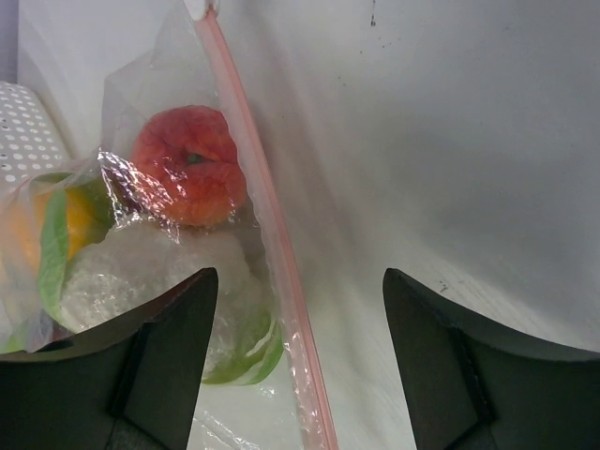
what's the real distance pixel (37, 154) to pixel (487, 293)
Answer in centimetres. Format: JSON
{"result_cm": 41.6}
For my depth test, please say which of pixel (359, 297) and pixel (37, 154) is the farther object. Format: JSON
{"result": "pixel (37, 154)"}
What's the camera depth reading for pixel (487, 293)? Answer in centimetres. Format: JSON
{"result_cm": 15.2}
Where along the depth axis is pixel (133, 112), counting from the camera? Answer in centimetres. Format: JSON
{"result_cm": 30.6}
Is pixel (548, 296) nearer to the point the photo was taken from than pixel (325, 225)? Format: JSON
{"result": true}
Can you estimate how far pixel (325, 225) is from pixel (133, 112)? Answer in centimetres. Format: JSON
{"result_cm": 21.1}
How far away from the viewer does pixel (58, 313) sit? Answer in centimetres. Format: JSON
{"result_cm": 16.1}
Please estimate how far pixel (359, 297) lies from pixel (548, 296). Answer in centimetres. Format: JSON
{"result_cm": 8.6}
